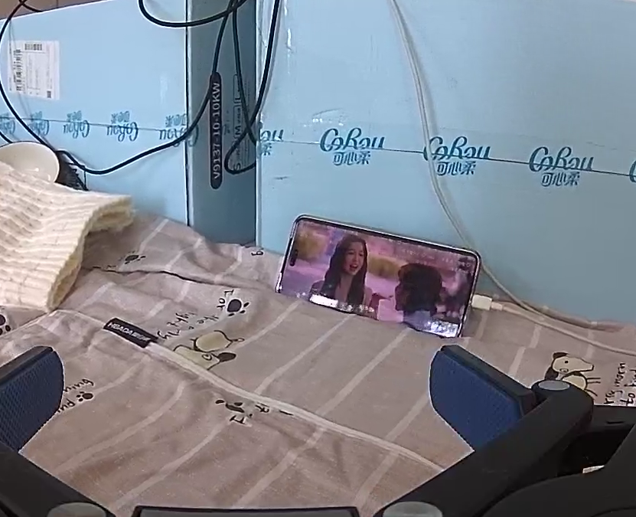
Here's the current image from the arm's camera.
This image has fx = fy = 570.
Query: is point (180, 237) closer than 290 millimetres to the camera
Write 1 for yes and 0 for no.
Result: 0
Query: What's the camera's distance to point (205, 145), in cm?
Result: 53.8
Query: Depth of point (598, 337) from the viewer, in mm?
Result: 406
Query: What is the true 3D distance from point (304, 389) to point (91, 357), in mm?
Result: 147
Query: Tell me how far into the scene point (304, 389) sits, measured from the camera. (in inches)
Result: 13.9
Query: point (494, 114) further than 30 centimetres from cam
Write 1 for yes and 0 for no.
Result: 1
